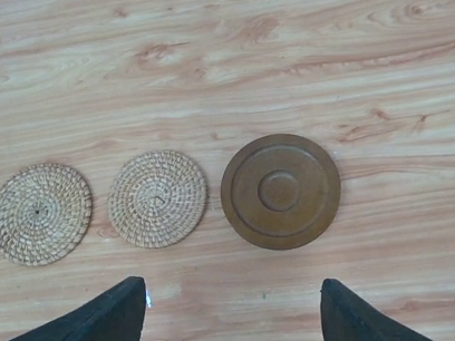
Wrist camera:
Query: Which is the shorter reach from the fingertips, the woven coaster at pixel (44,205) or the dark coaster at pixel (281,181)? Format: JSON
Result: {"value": "dark coaster"}
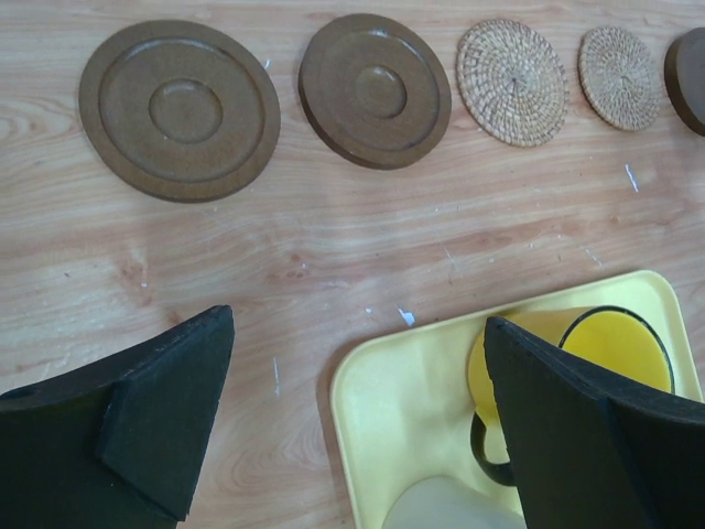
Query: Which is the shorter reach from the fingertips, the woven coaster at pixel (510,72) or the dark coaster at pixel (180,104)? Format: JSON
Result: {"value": "dark coaster"}
